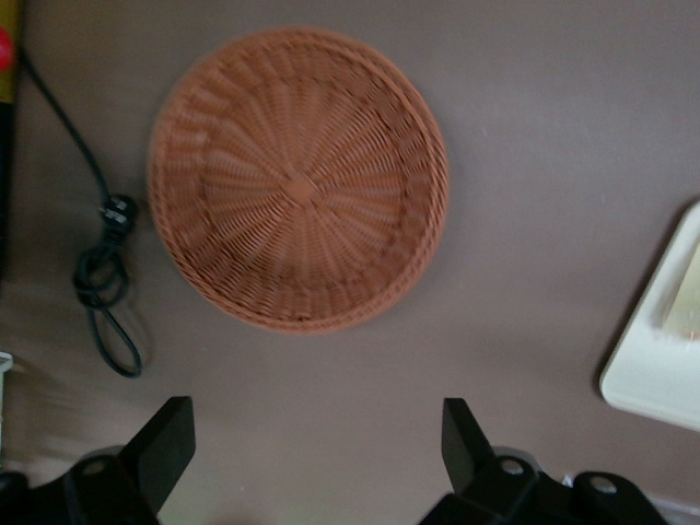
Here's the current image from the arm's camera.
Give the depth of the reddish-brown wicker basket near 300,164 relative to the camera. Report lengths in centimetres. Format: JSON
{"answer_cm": 44.5}

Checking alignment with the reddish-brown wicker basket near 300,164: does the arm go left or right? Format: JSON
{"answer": "left"}

